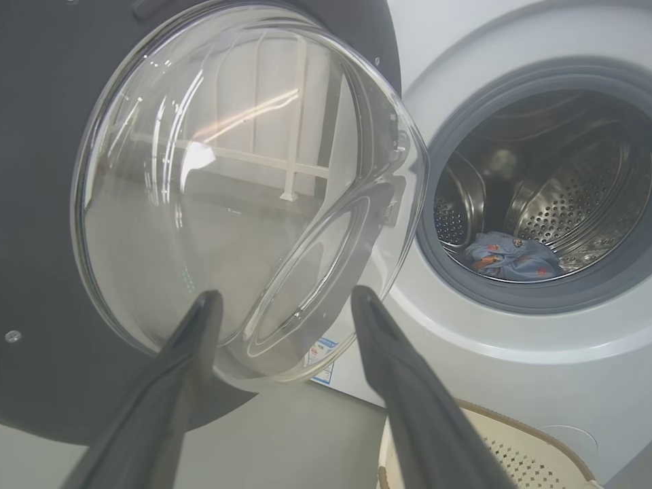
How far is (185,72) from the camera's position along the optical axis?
0.178 m

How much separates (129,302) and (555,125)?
2.742 feet

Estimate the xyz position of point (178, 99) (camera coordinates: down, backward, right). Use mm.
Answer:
(-80, -177, -81)

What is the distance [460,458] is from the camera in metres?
0.057

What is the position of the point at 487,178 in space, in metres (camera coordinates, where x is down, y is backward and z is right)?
(-0.149, -0.794, 0.367)

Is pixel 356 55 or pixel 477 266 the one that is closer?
pixel 356 55

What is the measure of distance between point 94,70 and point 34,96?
1.20 inches

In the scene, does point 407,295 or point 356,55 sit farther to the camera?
point 407,295

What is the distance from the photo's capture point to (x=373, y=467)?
21.94 inches

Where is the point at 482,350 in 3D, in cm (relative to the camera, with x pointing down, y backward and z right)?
(17.2, -54.7, 25.3)

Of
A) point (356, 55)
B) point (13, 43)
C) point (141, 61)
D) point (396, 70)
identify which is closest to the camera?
point (13, 43)

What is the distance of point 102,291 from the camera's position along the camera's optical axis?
0.612ft

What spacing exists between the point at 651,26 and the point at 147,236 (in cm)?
53.7

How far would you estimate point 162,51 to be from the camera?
17.5 cm

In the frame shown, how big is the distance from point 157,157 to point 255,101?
7.2 cm

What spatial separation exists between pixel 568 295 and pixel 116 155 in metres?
0.575

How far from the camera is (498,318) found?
1.761 ft

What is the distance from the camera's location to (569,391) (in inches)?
20.69

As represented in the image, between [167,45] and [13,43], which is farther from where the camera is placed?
[167,45]

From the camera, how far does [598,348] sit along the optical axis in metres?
0.501

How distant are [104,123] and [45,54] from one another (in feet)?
0.122

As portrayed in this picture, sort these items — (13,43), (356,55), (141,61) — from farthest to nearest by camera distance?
1. (356,55)
2. (141,61)
3. (13,43)

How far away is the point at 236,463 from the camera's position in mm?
516
